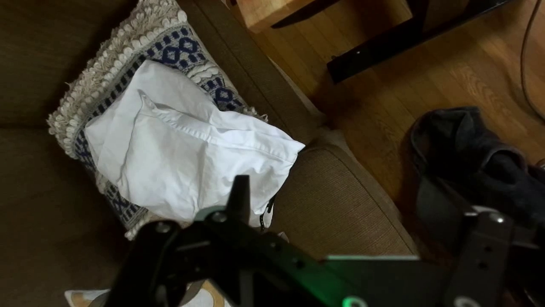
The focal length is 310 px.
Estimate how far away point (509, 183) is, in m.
0.553
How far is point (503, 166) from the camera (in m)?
0.609
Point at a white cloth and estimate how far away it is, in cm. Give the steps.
Pixel: (173, 146)
Opposite edges: (107, 109), (267, 202)
Apparent span = √((267 − 107)² + (202 − 109)²) = 185 px
Real span ≈ 33.1 cm
Depth = focal length × real span / apparent span = 310 × 33.1 / 185 = 55.5 cm
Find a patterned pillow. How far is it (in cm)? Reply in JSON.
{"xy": [154, 36], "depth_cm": 61.0}
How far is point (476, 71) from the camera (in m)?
0.931
